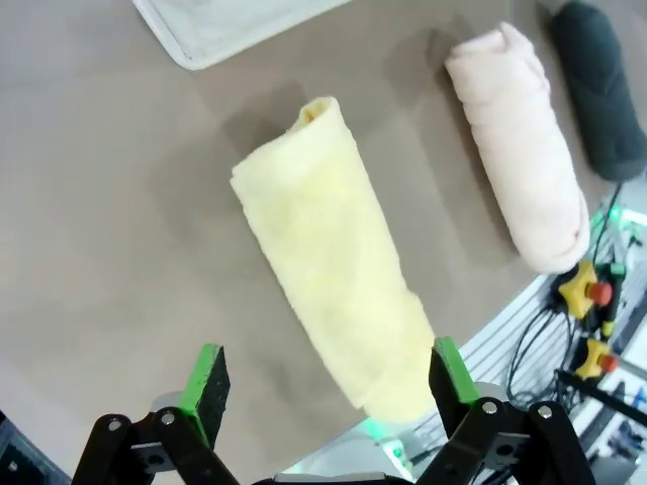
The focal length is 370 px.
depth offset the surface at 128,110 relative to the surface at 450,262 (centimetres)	-10
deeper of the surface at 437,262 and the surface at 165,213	surface at 437,262
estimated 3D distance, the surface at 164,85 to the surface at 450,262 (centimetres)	27
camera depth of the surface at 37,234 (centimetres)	20
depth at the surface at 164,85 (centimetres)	21
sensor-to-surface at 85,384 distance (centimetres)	23
